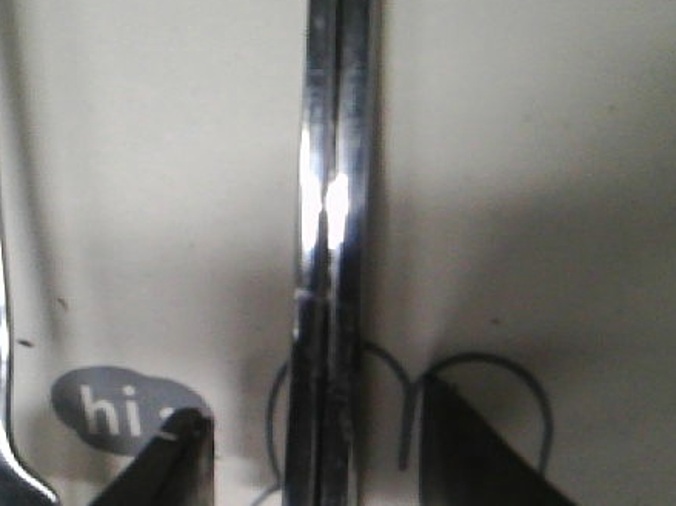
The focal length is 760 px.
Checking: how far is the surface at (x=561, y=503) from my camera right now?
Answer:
8.4 centimeters.
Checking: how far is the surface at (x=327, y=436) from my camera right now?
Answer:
13.0 centimeters.
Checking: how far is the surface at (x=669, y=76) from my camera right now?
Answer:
10.7 centimeters.
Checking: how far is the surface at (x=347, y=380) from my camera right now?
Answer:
12.6 centimeters.
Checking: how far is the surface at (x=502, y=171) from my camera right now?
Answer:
11.5 centimeters.
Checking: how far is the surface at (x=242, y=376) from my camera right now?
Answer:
13.4 centimeters.
